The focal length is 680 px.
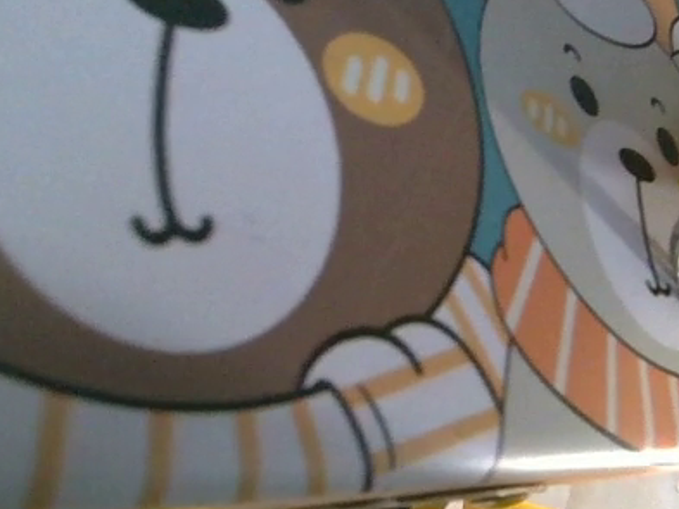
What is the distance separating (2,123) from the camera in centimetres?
3.3

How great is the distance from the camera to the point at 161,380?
0.033 m

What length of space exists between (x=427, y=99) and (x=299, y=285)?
0.019 m

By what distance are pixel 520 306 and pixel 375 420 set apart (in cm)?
1.5

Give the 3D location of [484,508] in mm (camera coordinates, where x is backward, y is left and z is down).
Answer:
(-84, -18, 32)

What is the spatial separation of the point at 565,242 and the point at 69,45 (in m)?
0.038

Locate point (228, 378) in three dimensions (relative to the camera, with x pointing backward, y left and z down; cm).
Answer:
(-3.5, 0.6, 0.7)

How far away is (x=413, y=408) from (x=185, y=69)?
0.024 metres

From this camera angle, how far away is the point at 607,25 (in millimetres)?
71

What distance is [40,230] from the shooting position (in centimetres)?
3.3

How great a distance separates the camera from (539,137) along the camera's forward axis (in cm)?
5.7

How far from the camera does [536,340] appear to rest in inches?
1.90

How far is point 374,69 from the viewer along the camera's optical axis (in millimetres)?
48

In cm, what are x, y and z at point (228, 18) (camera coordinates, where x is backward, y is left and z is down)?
(-4.3, 0.7, -1.5)

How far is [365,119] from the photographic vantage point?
0.046 meters

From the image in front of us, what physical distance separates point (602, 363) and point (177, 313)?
0.033m

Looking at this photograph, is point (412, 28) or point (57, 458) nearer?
point (57, 458)

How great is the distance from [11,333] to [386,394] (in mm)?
21

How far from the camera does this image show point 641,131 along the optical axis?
0.219 feet

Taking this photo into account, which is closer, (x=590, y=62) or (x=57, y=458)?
(x=57, y=458)
